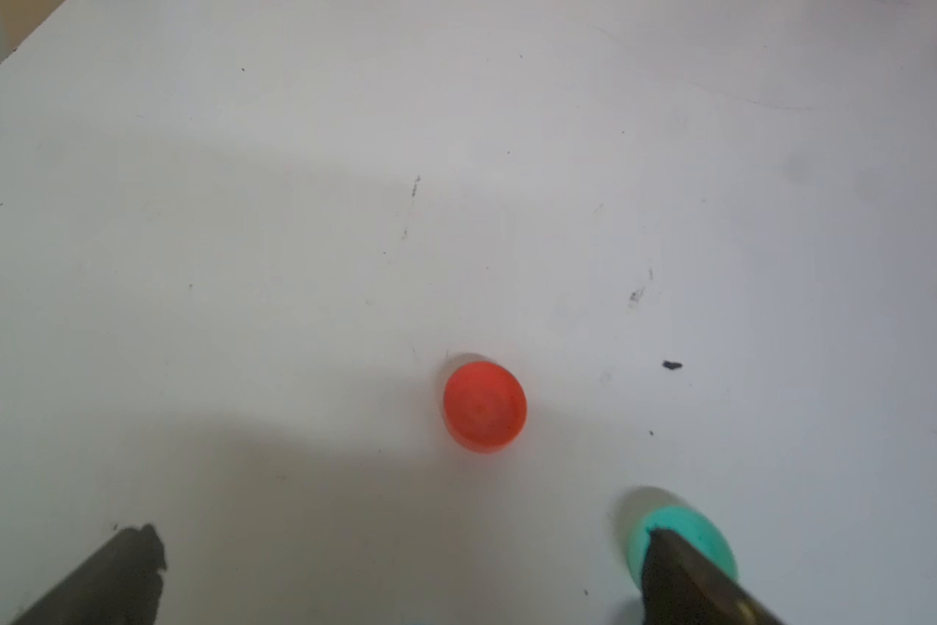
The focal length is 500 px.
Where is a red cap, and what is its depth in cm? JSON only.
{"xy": [486, 406], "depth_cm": 16.1}
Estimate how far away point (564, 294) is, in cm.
18.9
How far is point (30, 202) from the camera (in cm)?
21.1
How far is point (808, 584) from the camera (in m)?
0.137
